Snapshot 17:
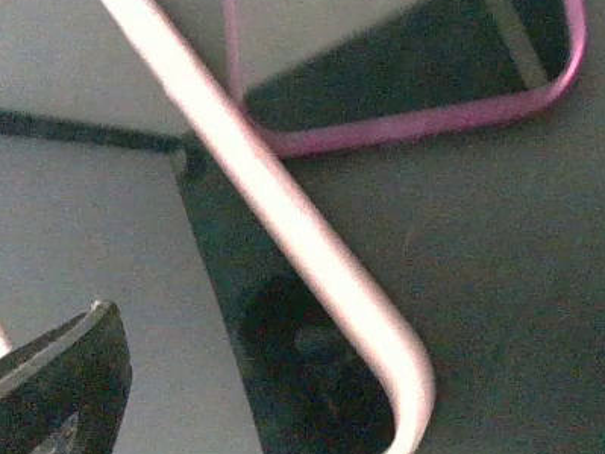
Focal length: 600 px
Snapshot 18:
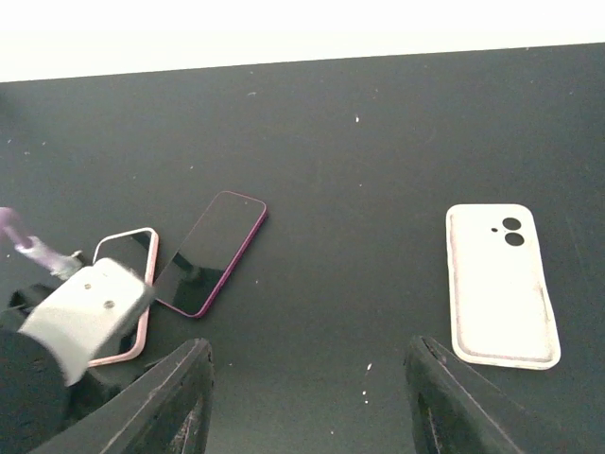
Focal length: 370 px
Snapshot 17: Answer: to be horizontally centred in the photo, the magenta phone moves left.
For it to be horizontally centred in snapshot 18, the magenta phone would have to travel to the right.
